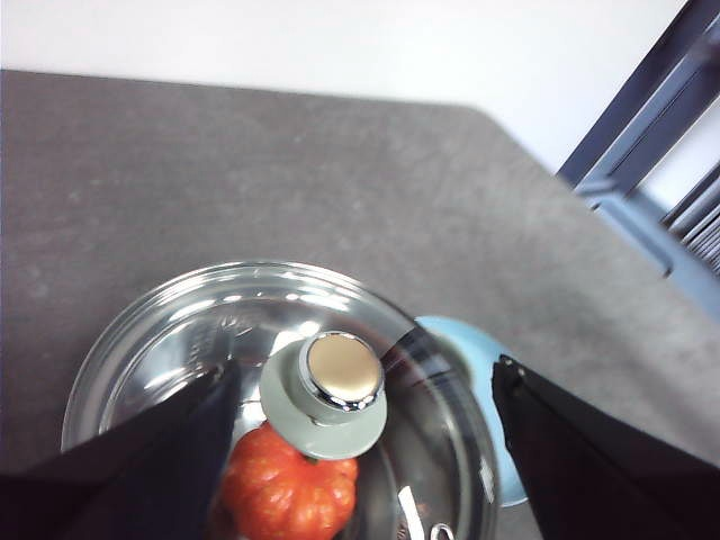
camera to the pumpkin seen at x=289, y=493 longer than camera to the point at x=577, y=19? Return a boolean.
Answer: False
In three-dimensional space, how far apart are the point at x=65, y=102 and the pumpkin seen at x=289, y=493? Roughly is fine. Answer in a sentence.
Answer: As the crow flies, the point at x=65, y=102 to the pumpkin seen at x=289, y=493 is 55 centimeters.
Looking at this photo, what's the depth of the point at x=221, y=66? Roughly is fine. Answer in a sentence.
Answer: Measured from the camera, the point at x=221, y=66 is 74 centimeters away.
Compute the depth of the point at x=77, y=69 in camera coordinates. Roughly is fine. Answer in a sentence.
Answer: The depth of the point at x=77, y=69 is 64 centimeters.
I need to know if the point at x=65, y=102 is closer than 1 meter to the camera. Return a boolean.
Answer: True
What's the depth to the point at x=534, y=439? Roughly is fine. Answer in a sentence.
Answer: From the viewpoint of this photo, the point at x=534, y=439 is 11 centimeters away.
